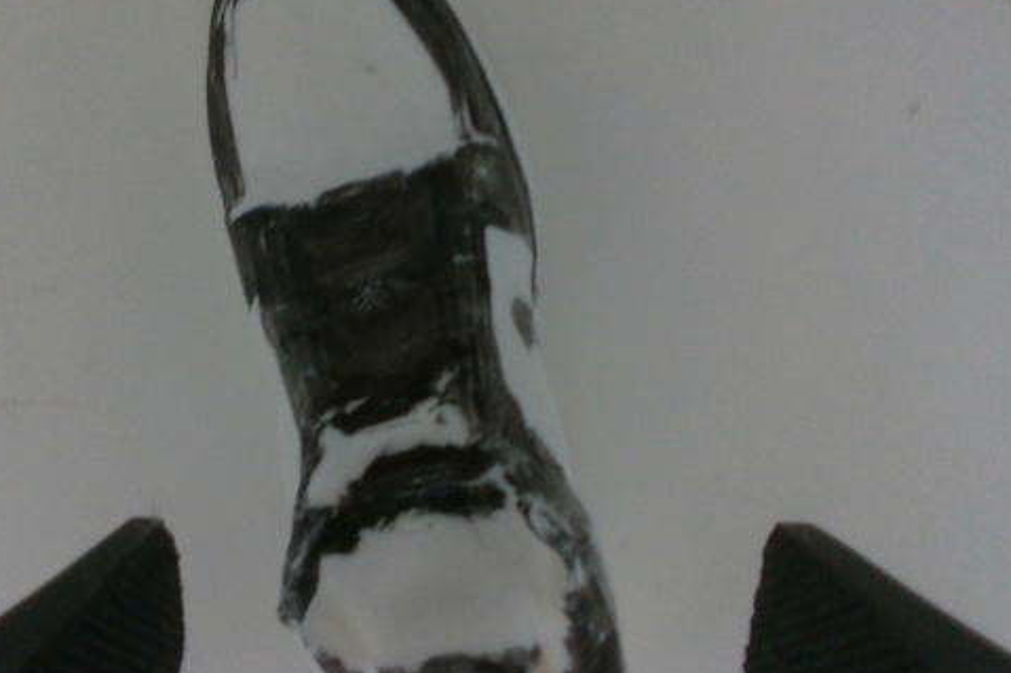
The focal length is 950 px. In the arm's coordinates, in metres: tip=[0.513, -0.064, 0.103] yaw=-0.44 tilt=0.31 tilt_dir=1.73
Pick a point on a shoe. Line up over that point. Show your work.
Shoe: at (402, 359)
Going straight down, the gripper lands at: (484, 533)
Offset right in the image ≈ -0.016 m
Offset up in the image ≈ 0.024 m
Image right, in the arm's axes = (cos(yaw), sin(yaw)) = (cos(-0.44), sin(-0.44)) = (0.905, -0.426)
Image up, in the arm's axes = (-sin(yaw), cos(yaw)) = (0.426, 0.905)
Move = offset right × image right + offset up × image up = -0.016 × (0.905, -0.426) + 0.024 × (0.426, 0.905) = (-0.004, 0.029) m
New position = tip + move = (0.513, -0.064) + (-0.004, 0.029) = (0.509, -0.035) m
Distance to move = √((-0.004)² + 0.029²) = 0.029 m
Lined up already (within 0.02 m)? 0.029 ≥ 0.02, so no
